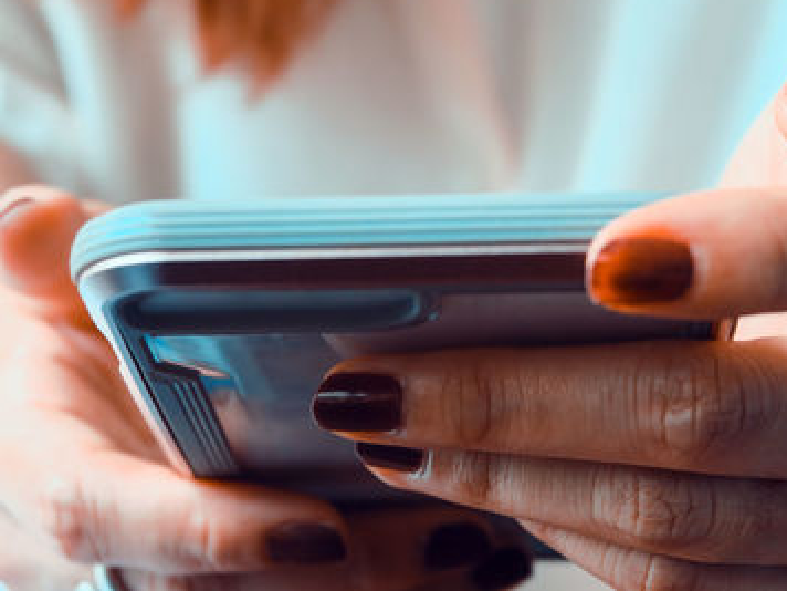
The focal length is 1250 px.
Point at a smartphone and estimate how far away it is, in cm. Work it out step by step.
Position in the image: (328, 306)
Opposite edges: (111, 341), (730, 324)
Apparent span = √((730 − 111)² + (341 − 324)²) = 619 px
Real span ≈ 7.6 cm
Distance = focal length × real span ÷ apparent span = 1250 × 7.6 ÷ 619 = 15.3 cm
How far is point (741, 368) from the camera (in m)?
0.165
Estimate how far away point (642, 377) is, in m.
0.166
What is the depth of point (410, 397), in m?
0.169
